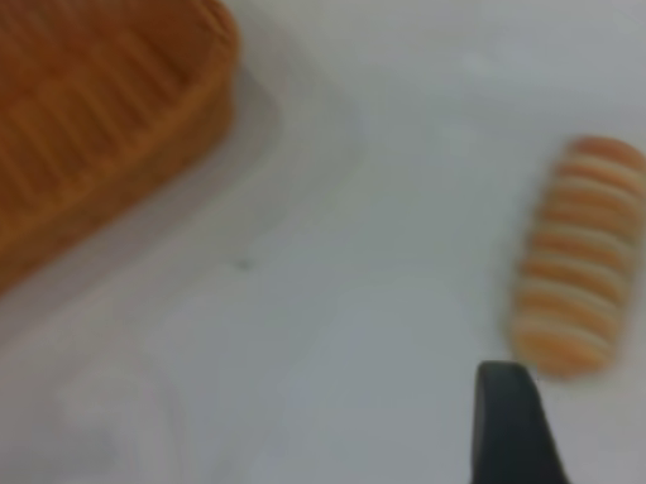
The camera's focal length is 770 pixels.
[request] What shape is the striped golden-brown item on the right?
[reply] Long with rounded ends
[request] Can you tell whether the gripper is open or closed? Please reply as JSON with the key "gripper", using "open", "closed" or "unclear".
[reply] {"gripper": "unclear"}
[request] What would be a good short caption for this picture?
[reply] Bread and a basket on a table
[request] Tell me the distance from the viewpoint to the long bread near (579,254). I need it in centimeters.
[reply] 40.2
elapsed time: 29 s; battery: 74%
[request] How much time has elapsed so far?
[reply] The elapsed time is 29 seconds.
